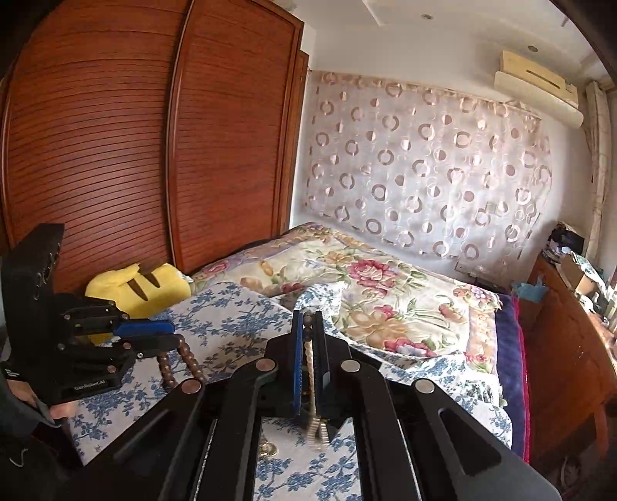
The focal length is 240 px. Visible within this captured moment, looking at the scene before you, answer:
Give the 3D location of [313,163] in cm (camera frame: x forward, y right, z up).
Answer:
(224.4, 6.2, 96.2)

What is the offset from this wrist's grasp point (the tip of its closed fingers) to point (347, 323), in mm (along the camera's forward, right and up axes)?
(734, 149, -202)

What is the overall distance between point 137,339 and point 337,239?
4.598ft

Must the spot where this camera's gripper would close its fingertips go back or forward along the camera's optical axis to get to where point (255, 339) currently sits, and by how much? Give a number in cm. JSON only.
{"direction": "forward", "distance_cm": 27.3}

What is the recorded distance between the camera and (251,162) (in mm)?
1151

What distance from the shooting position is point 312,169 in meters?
2.28

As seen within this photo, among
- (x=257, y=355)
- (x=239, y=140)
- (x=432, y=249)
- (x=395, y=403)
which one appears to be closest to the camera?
(x=395, y=403)

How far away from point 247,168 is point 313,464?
1.22 metres

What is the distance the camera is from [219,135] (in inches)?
35.74

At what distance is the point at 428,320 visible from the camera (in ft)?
3.00

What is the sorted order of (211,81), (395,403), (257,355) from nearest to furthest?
1. (395,403)
2. (257,355)
3. (211,81)

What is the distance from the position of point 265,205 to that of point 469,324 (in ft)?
4.21

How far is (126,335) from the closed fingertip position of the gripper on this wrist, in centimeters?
16.8

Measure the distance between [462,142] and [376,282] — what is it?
1.43m

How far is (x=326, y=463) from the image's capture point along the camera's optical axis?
21.6 cm

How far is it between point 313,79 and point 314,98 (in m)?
0.22

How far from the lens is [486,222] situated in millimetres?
1564

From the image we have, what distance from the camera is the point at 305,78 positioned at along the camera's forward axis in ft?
6.12

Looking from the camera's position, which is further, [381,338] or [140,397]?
[381,338]

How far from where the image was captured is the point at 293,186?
2.42m

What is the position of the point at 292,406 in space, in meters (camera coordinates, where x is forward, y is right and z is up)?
(0.069, -0.005, -0.049)

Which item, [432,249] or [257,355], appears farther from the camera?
[432,249]

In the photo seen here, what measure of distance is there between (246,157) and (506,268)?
2.18 meters

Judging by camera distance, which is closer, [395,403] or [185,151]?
[395,403]

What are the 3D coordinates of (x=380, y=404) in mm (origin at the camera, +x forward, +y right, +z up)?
(61, 23, -44)

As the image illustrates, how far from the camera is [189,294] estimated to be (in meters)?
0.72

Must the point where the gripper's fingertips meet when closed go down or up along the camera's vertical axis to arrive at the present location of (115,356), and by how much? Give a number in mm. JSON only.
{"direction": "down", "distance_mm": 36}
